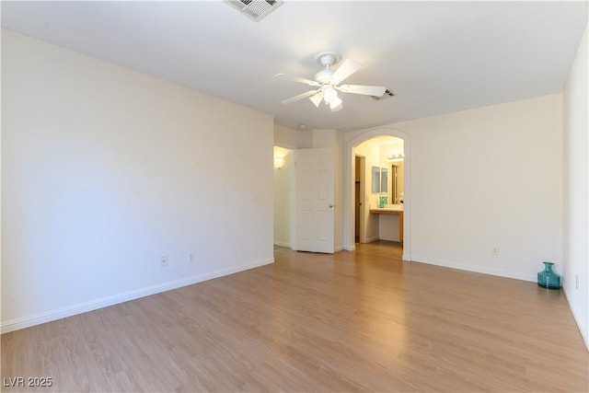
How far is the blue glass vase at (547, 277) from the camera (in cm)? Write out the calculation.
Edge pixels: (549, 262), (549, 289)
Physical size ≈ 34.2 cm
Size in the image = 289 − 262 = 27 px
Focal length ≈ 270 px
Depth = focal length × physical size ÷ size in the image = 270 × 34.2 ÷ 27 = 342.0 cm
